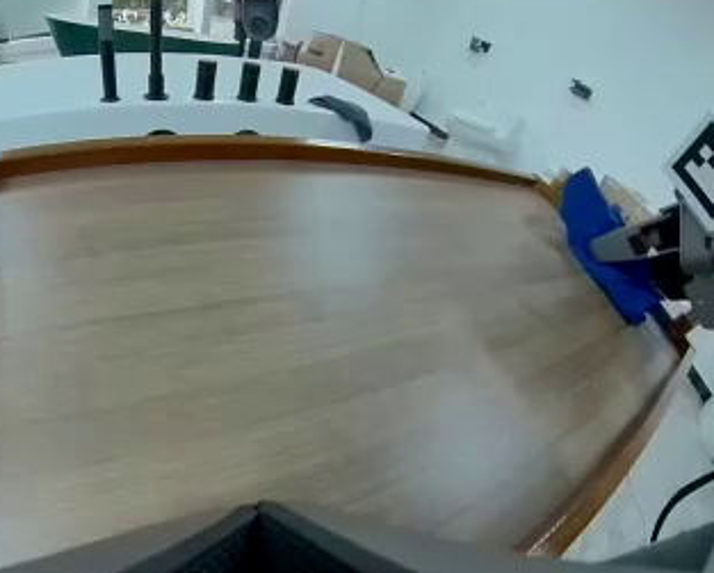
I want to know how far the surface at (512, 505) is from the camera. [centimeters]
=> 13.6
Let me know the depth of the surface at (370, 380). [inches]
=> 6.0
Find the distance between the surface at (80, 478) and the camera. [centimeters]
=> 7.6
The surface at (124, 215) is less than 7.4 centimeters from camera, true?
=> Nope
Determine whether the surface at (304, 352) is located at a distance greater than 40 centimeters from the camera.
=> Nope
